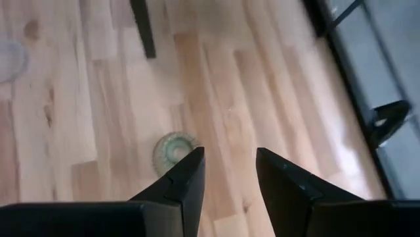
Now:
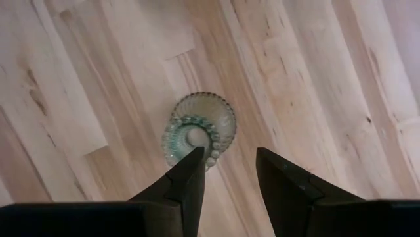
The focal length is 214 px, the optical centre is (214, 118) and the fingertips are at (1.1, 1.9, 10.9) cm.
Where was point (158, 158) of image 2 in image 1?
[135, 179]
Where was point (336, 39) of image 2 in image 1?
[273, 117]
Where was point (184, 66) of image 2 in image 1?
[173, 113]
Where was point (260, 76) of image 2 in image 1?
[224, 130]
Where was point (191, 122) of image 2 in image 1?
[182, 137]
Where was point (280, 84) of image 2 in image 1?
[236, 139]
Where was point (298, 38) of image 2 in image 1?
[250, 112]
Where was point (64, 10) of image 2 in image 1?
[97, 59]
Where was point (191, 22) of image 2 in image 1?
[184, 87]
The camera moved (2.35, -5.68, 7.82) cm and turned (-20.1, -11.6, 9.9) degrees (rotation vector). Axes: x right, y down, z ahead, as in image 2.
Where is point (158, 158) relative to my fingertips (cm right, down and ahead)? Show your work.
In image 1: (135, 179)
Lens distortion: small
With the camera's turn undone = (135, 179) rotated by (20.1, 11.6, -9.9) degrees = (188, 109)
Shift in y = 109 − 158 = -49 px
Pixels from centre = 109 − 118 = -9 px
Depth = (focal length × move down − pixels from centre × move ahead) ÷ shift = (214 × (-5.68) − (-9) × 7.82) ÷ (-49) = (-1215.52 − (-70.38)) ÷ (-49) = -1145.14 ÷ (-49) = 23.4 cm
Right of the camera = (x − centre x) × depth ÷ focal length = (158 − 214) × 23.4 ÷ 214 = -6.1 cm
Down from the camera = (y − centre y) × depth ÷ focal length = (158 − 118) × 23.4 ÷ 214 = 4.4 cm
Offset = (right, down, depth) − fingertips = (-6.1, 4.4, 23.4) − (1.1, 1.9, 10.9) = (-7.2, 2.5, 12.5) cm
Between the fingers? no
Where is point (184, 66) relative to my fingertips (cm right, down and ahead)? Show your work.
In image 1: (173, 113)
Lens distortion: small
With the camera's turn undone = (173, 113) rotated by (20.1, 11.6, -9.9) degrees = (209, 39)
Shift in y = 39 − 66 = -27 px
Pixels from centre = 39 − 118 = -79 px
Depth = (focal length × move down − pixels from centre × move ahead) ÷ shift = (214 × (-5.68) − (-79) × 7.82) ÷ (-27) = (-1215.52 − (-617.78)) ÷ (-27) = -597.74 ÷ (-27) = 22.1 cm
Right of the camera = (x − centre x) × depth ÷ focal length = (184 − 214) × 22.1 ÷ 214 = -3.1 cm
Down from the camera = (y − centre y) × depth ÷ focal length = (66 − 118) × 22.1 ÷ 214 = -5.4 cm
Offset = (right, down, depth) − fingertips = (-3.1, -5.4, 22.1) − (1.1, 1.9, 10.9) = (-4.2, -7.3, 11.2) cm
Between the fingers? no
